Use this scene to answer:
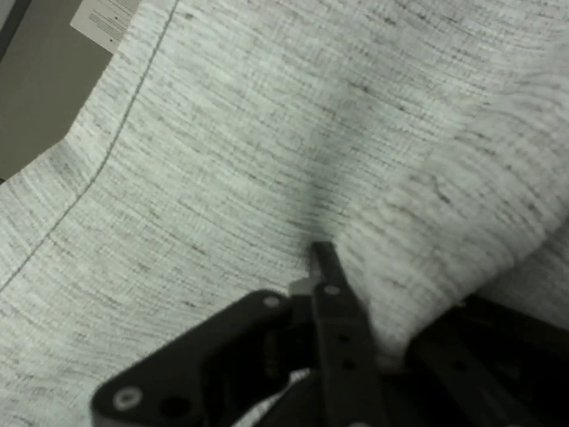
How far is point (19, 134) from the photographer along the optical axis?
1531mm

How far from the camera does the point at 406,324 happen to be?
0.104 meters

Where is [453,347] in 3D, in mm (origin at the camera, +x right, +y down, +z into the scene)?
(36, 29, 97)

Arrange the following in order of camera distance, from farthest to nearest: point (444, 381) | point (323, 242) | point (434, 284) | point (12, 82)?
point (12, 82) > point (323, 242) > point (434, 284) > point (444, 381)

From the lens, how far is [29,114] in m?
1.519

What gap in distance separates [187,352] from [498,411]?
0.062 meters

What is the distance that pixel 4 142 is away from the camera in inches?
59.91

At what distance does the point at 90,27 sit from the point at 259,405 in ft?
5.539

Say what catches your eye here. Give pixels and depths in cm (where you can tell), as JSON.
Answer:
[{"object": "dark-framed panel", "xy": [35, 100], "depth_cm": 151.1}, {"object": "paper sheet", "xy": [106, 20], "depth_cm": 149.9}, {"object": "curtain", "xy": [201, 177]}]

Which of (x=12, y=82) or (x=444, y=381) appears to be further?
(x=12, y=82)

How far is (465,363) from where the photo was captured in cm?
9.2

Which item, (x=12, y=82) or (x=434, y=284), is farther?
(x=12, y=82)

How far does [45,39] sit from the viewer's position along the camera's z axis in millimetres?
1459

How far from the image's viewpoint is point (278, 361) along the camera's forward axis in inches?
4.78

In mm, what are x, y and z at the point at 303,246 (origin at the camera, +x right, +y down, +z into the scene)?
(7, 12, 153)

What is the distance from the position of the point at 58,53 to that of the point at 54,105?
187 mm

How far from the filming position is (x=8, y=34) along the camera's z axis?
4.619 feet

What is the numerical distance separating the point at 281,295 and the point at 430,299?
39 millimetres
